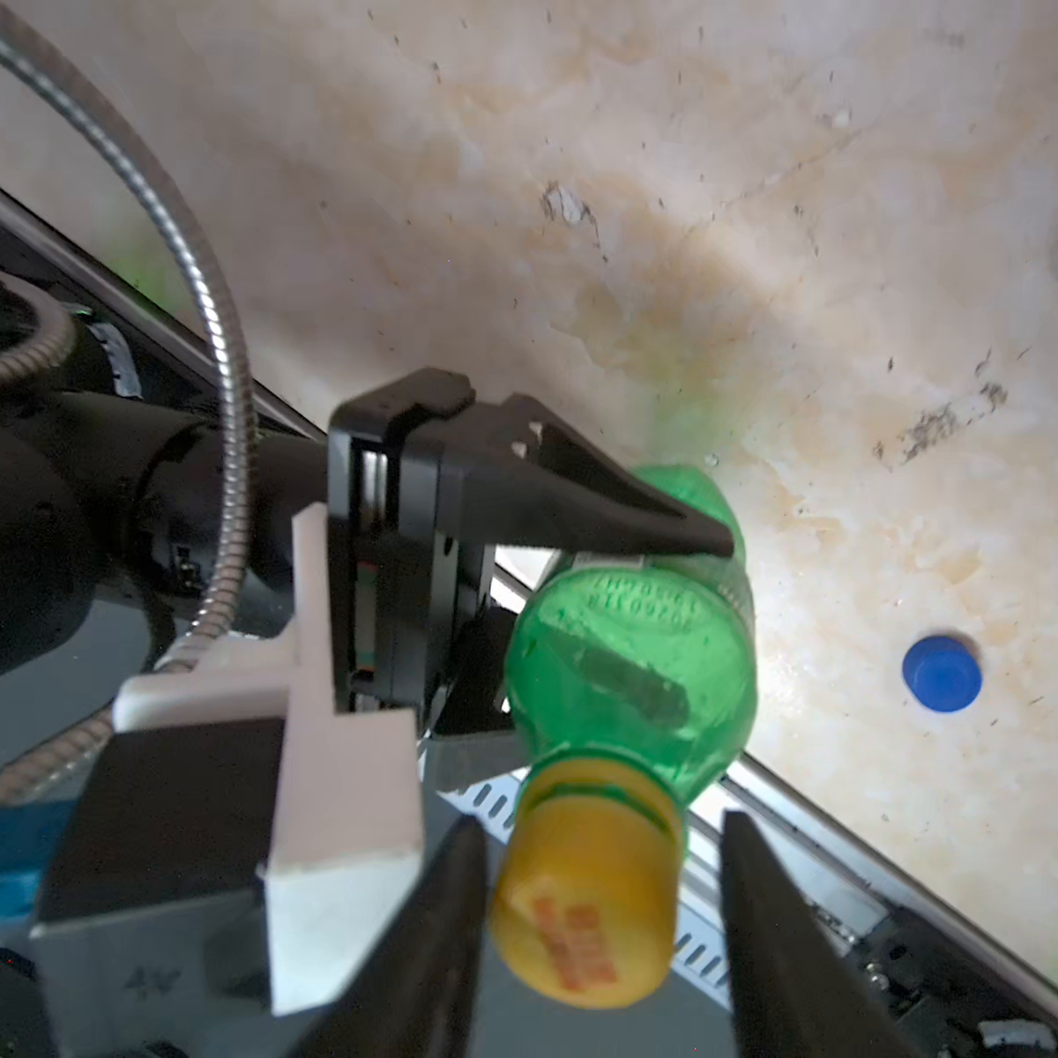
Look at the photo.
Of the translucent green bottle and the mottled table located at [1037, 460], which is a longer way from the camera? the mottled table
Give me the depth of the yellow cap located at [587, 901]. approx. 85 millimeters
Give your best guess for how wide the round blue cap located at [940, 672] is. approx. 31 millimeters
